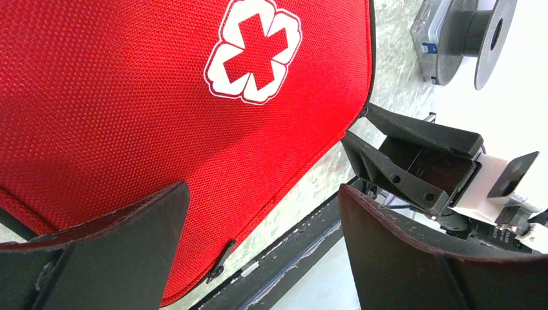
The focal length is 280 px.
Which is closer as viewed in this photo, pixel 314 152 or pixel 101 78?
pixel 101 78

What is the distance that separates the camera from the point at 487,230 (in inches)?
10.60

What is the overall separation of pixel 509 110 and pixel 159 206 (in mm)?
815

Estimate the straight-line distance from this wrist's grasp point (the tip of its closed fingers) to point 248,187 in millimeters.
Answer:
39

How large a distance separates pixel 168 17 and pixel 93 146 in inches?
2.35

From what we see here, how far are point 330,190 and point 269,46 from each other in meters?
0.351

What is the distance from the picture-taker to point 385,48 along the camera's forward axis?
1.488 ft

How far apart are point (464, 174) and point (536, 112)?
22.67 inches

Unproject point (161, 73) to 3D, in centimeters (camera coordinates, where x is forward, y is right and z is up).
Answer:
(11.7, -4.7, 3.5)

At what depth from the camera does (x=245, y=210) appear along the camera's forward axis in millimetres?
191

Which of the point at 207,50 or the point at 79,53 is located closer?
the point at 79,53

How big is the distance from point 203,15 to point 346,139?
0.195 m

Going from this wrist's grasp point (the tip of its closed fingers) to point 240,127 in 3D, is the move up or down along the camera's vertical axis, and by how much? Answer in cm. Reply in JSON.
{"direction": "up", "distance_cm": 3.4}

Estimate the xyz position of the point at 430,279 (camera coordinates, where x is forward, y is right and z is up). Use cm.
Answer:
(6.2, 3.5, -2.8)

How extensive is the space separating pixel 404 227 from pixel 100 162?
115 mm

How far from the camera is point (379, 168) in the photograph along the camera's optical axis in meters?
0.267

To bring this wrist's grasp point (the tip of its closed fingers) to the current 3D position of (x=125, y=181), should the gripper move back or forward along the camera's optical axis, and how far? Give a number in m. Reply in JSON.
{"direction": "back", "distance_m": 0.028}

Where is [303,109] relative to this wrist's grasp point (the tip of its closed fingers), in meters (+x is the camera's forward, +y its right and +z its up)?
(0.052, 0.028, 0.052)

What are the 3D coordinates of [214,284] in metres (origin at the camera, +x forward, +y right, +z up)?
(0.336, -0.070, -0.154)

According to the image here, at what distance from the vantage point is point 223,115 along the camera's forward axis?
0.149 meters

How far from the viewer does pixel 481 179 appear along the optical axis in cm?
23.8

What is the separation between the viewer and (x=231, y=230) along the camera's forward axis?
0.188 metres

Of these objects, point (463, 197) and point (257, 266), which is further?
point (257, 266)

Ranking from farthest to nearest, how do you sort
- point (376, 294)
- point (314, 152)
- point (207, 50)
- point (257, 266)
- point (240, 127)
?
point (257, 266) > point (314, 152) > point (240, 127) > point (207, 50) > point (376, 294)

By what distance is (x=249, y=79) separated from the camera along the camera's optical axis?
15.4cm

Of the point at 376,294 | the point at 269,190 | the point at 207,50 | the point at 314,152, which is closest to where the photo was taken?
the point at 376,294

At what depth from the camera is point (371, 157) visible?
0.886 feet
